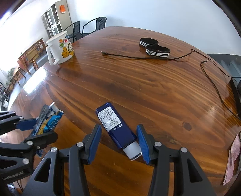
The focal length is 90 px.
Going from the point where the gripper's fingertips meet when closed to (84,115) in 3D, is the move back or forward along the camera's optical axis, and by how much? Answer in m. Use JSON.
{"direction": "forward", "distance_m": 0.023}

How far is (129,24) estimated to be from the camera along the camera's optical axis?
1.301 m

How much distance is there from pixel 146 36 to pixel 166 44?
4.18 inches

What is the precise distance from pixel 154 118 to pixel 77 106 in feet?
0.452

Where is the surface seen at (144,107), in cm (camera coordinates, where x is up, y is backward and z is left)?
(-0.7, -15.3, -4.4)

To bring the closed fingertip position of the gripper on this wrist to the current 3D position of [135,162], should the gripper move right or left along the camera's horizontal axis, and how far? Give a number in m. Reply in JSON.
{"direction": "right", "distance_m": 0.023}

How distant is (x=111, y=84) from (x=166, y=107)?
0.375ft

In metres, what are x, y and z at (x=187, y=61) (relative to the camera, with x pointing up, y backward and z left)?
(0.140, -0.228, -0.233)

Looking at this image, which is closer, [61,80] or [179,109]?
[179,109]

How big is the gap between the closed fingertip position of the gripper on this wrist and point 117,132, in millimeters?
16

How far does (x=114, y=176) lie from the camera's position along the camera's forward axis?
0.099m

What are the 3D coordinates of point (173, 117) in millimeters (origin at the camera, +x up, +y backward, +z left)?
(-25, -138, -95)

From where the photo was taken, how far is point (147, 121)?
5.48 inches

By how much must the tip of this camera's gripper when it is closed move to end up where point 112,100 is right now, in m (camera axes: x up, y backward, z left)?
(0.041, -0.035, 0.012)

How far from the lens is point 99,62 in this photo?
233mm

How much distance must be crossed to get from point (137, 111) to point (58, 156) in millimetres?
129

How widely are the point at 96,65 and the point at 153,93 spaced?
6.19 inches

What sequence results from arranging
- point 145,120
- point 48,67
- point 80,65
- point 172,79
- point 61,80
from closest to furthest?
1. point 145,120
2. point 172,79
3. point 61,80
4. point 80,65
5. point 48,67

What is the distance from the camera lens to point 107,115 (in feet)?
0.414

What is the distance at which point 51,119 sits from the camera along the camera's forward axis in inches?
4.11

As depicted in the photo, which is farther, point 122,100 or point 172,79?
point 172,79

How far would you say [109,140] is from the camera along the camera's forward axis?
12.9 centimetres

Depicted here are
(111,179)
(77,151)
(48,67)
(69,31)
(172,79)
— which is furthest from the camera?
(69,31)

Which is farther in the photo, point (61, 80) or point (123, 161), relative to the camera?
point (61, 80)

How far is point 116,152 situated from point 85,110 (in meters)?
0.088

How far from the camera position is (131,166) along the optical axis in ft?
0.348

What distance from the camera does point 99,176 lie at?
0.327 ft
